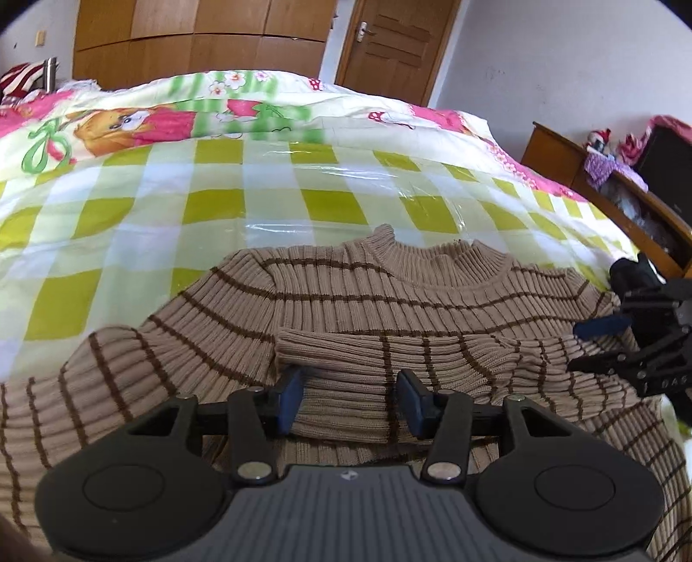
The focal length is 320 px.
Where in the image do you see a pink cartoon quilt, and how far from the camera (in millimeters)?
(129, 126), 318 millimeters

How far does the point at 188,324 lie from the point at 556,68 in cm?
238.3

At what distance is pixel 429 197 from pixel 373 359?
0.257 m

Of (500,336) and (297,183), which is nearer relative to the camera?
(500,336)

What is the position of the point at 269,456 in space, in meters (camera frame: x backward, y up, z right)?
(-0.064, -0.034, -0.018)

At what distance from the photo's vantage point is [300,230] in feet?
0.853

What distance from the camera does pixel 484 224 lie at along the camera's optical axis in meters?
0.345

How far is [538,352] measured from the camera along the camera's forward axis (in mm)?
195

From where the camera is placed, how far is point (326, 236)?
262 mm

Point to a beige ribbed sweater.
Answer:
(346, 298)

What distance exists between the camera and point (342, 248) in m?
0.241

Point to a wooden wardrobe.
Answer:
(199, 39)

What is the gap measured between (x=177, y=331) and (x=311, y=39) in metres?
2.121

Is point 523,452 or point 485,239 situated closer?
point 523,452

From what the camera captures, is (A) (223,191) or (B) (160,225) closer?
(B) (160,225)

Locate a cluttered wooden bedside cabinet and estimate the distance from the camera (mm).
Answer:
[556, 155], 1139 mm

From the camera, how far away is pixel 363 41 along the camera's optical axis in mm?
1978

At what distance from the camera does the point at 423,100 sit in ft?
8.268

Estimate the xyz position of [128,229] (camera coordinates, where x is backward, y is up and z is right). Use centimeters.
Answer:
(-21.1, 5.7, -17.8)

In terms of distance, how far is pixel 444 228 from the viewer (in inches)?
12.91

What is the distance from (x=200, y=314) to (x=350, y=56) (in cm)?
274.2

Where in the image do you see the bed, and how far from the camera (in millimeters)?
(216,182), 282 millimeters
